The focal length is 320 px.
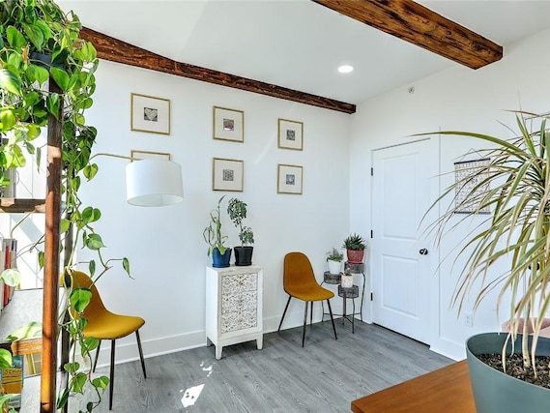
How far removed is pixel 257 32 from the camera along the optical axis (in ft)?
8.15

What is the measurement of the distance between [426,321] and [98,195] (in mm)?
3293

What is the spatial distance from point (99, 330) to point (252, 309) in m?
1.31

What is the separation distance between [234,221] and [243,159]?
2.19 ft

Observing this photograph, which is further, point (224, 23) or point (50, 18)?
point (224, 23)

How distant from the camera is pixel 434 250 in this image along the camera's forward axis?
3.12m

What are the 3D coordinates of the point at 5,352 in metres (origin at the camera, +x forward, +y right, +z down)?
(0.68, -0.55, 0.30)

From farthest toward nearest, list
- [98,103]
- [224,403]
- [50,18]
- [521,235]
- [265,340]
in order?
[265,340] > [98,103] > [224,403] > [50,18] > [521,235]

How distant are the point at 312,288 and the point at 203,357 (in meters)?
1.30

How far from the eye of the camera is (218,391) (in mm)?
2401

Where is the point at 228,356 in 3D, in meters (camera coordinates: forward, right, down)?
(2.96, -0.42, 1.37)

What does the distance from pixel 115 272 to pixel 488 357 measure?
2840 millimetres

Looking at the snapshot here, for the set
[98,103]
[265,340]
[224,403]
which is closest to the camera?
[224,403]

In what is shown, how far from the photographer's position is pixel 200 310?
3200 millimetres

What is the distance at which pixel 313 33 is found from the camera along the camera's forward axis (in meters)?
2.48

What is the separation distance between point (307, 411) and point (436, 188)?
2.26 meters

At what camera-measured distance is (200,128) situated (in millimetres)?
3216

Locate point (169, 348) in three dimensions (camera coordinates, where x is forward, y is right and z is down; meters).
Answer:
(3.03, -0.98, 1.33)

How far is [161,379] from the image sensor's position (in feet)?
8.39

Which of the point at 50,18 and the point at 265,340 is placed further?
the point at 265,340

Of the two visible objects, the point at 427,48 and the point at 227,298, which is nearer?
the point at 427,48

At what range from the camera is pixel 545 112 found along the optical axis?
231 cm

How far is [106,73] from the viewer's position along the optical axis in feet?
9.18
